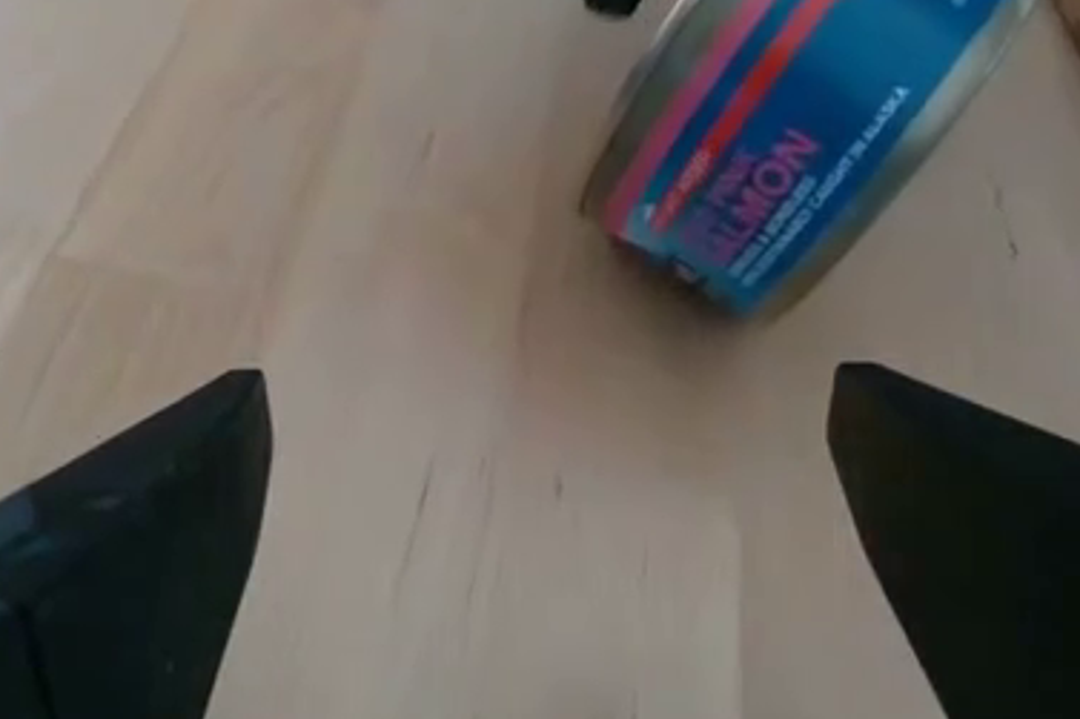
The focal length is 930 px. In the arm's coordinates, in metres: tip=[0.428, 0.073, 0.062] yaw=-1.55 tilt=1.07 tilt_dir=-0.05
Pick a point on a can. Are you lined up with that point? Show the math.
Can: at (852, 10)
Spot straight below the gripper: (486, 617)
Gap right in the picture ≈ 0.048 m
Gap up in the picture ≈ 0.069 m
Picture right, in the arm's axes = (cos(yaw), sin(yaw)) = (cos(-1.55), sin(-1.55)) = (0.021, -1.000)
Picture up, in the arm's axes = (-sin(yaw), cos(yaw)) = (1.000, 0.021)
Move = gap right × picture right + gap up × picture up = 0.048 × (0.021, -1.000) + 0.069 × (1.000, 0.021) = (0.070, -0.047) m
New position = tip + move = (0.428, 0.073) + (0.070, -0.047) = (0.498, 0.026) m
Length of the move = √(0.070² + (-0.047)²) = 0.084 m
Lined up (within 0.02 m)? 0.084 ≥ 0.02, so no
